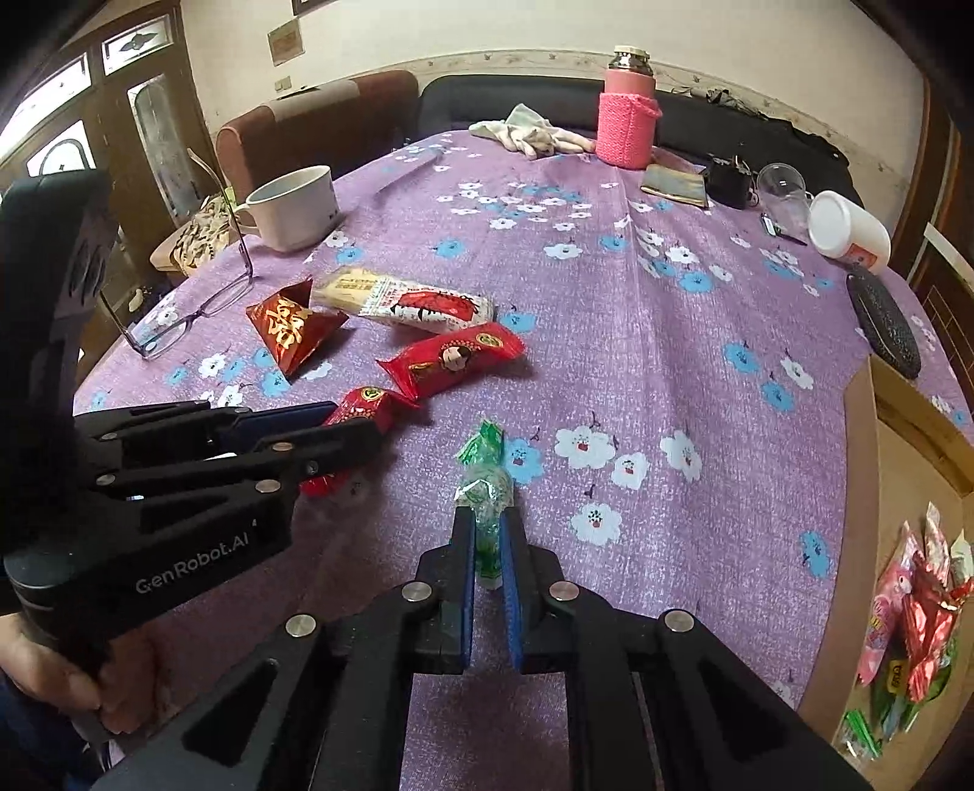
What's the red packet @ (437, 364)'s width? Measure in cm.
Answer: The red packet @ (437, 364): about 2.5 centimeters.
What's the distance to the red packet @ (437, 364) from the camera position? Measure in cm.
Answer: Roughly 17.4 centimeters from the viewpoint.
